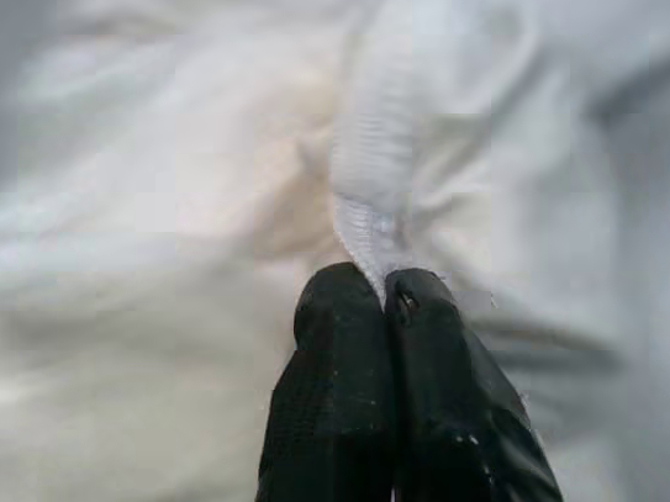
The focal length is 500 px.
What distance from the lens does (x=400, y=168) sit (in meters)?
0.101

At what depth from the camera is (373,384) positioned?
0.208 ft

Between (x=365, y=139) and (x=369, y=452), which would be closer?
(x=369, y=452)

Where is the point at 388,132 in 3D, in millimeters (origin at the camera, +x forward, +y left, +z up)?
(101, -11, 24)

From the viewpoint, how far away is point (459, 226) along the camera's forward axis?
4.13 inches

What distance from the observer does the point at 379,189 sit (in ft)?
0.325

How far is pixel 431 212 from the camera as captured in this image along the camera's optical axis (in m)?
0.104

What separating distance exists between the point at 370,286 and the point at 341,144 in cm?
3.2

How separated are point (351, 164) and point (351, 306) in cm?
3.4

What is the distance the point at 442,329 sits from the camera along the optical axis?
0.231ft

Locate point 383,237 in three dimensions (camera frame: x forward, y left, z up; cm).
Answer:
(9.1, -0.9, 0.2)

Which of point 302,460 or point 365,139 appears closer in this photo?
point 302,460

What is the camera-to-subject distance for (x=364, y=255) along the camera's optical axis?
0.097 meters

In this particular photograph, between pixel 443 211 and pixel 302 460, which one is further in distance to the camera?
pixel 443 211

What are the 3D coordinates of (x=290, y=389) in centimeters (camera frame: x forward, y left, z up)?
(6.6, 0.6, -1.8)

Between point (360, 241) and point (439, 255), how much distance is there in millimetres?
18

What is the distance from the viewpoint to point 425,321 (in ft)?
0.238

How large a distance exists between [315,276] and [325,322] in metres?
0.018

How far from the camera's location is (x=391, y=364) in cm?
7.0

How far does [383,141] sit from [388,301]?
3.5cm
